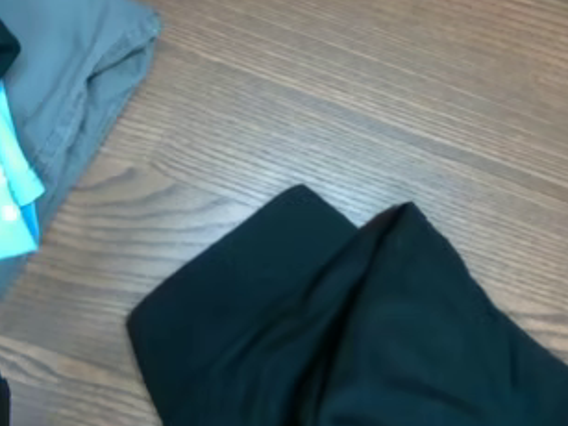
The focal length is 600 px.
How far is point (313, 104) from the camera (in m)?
0.429
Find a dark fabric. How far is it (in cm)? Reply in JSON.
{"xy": [324, 341], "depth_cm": 38.7}
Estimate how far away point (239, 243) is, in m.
0.395
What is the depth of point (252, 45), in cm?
42.7
